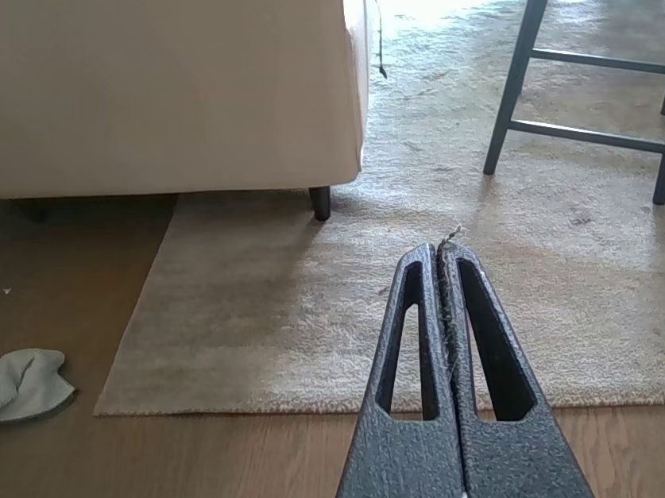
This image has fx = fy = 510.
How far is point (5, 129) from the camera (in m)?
0.86
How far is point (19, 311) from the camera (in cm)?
98.2
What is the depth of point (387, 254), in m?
1.03
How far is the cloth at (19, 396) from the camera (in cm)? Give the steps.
Physical span ≈ 11.6 cm
Opposite edges: (7, 353), (26, 420)
Span in the image = √((26 - 7)² + (420 - 353)²) = 70 px
Distance from the camera = focal length × physical span / span in the image = 510 × 11.6 / 70 = 84.5 cm
